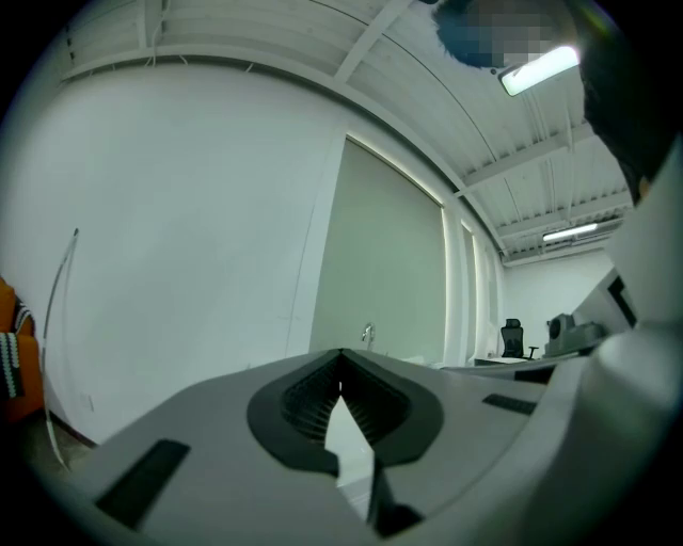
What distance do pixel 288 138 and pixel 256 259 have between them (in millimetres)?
758

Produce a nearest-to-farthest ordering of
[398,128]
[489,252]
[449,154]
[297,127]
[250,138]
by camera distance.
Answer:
[250,138]
[297,127]
[398,128]
[449,154]
[489,252]

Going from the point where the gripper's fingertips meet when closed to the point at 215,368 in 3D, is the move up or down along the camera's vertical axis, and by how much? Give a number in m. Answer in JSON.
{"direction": "down", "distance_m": 0.305}

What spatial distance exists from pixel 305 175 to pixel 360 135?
0.93 metres

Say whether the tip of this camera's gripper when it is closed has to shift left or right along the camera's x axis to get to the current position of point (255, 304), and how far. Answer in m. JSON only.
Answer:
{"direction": "left", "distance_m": 0.334}

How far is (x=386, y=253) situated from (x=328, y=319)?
674mm

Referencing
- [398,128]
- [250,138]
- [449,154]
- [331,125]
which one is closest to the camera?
[250,138]

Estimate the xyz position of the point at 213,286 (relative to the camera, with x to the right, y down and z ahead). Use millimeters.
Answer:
(-468, 56, 504)

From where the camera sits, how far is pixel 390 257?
121.9 centimetres

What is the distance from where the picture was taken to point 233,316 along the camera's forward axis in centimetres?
52.1

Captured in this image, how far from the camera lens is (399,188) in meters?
1.46

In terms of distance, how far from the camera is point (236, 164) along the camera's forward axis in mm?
601

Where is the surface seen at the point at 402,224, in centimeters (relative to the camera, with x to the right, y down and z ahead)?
(56.6, -42.5, 137.1)

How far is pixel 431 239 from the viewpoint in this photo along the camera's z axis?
5.244 feet

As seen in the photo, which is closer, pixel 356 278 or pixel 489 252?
pixel 356 278

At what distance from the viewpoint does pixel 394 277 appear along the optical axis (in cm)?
121.1

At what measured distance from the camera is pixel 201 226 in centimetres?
50.6

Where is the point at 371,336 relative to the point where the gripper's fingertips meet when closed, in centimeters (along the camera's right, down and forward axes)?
(13.6, 24.7, 58.9)

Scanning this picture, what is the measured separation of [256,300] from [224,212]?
0.39 m

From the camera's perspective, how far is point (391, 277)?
3.917 ft

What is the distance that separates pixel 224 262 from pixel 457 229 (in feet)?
7.47

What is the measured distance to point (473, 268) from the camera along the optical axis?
2057 mm

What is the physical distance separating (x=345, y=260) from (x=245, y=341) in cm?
70.8

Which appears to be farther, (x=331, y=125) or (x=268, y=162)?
(x=331, y=125)

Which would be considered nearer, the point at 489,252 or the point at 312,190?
the point at 312,190

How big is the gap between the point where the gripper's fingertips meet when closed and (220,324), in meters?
0.60

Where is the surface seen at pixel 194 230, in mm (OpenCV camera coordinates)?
(-569, -158, 491)
